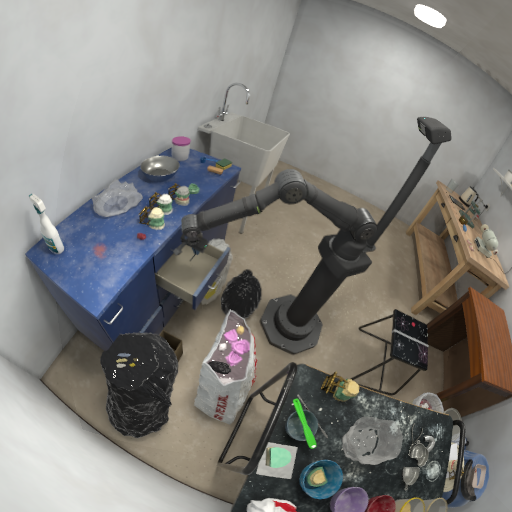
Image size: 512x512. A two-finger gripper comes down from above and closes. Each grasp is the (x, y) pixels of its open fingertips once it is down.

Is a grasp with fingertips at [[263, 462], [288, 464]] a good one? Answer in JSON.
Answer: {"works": true}

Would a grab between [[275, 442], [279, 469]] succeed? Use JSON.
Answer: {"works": true}

